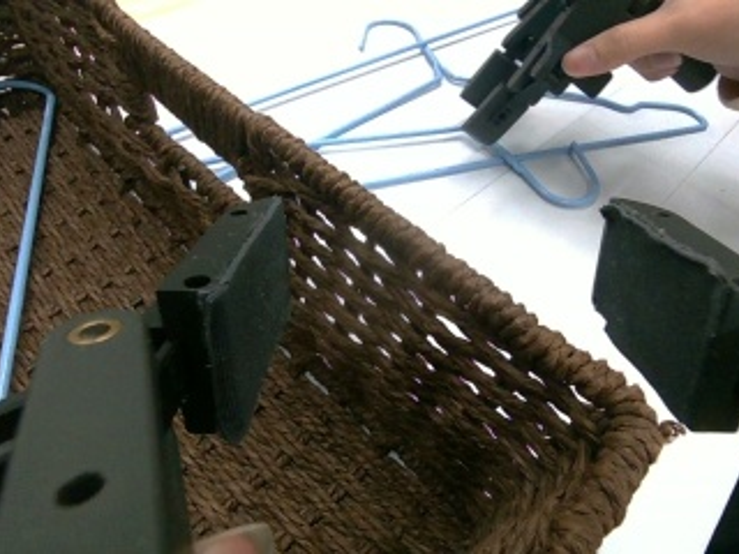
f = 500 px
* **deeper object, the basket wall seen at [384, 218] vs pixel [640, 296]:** The basket wall seen at [384, 218]
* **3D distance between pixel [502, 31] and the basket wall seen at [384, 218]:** 39.7 centimetres
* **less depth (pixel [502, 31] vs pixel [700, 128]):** Pixel [700, 128]
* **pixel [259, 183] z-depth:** 18.2 centimetres
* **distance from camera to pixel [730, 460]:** 22.4 centimetres
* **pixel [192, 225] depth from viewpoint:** 24.9 centimetres
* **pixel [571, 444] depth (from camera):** 12.2 centimetres
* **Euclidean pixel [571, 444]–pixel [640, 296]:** 4.8 centimetres
